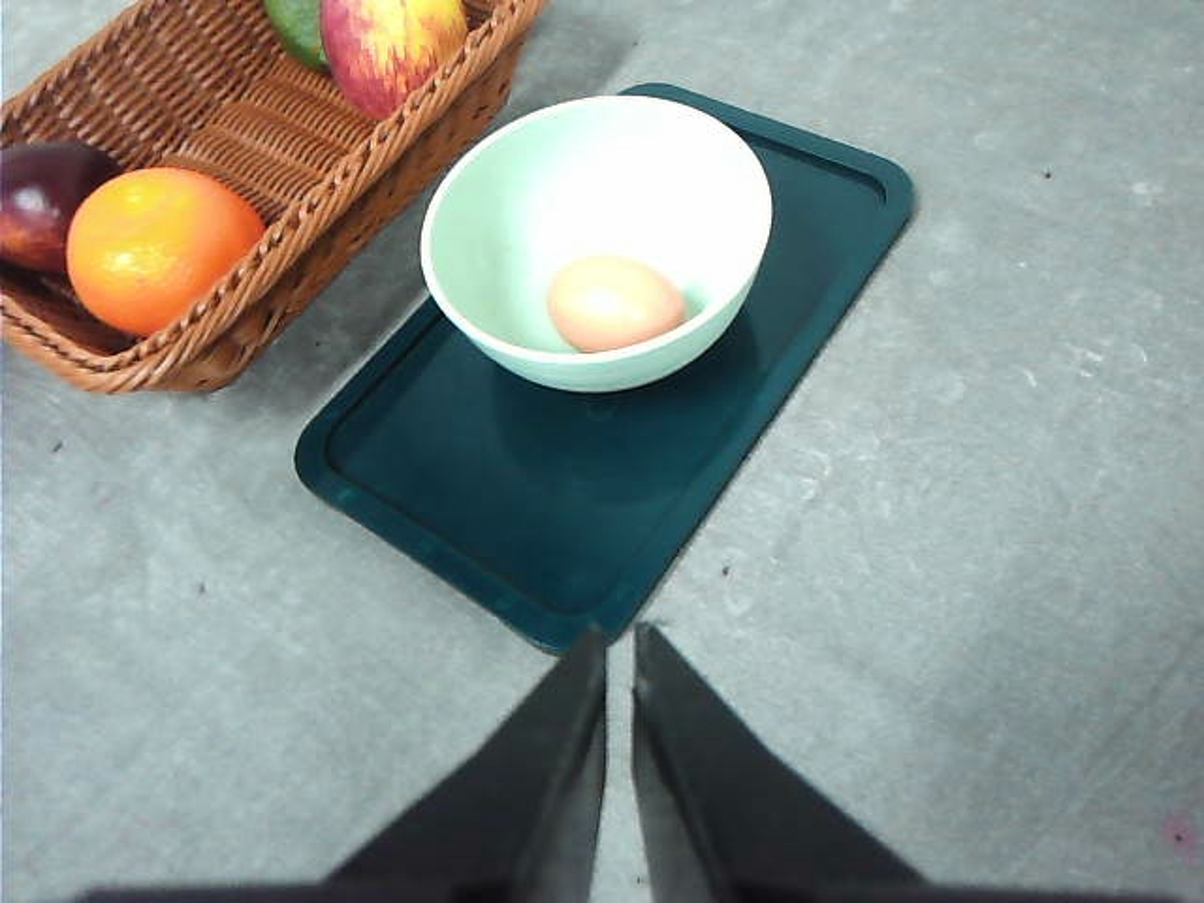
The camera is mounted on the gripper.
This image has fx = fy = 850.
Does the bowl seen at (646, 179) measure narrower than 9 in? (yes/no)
yes
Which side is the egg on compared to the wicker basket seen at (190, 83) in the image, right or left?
right
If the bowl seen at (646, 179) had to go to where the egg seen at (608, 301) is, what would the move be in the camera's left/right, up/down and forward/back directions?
left by 0.6 in, down by 2.3 in and back by 1.4 in
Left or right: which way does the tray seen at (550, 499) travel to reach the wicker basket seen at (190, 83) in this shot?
left
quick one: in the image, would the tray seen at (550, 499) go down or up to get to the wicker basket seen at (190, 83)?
up
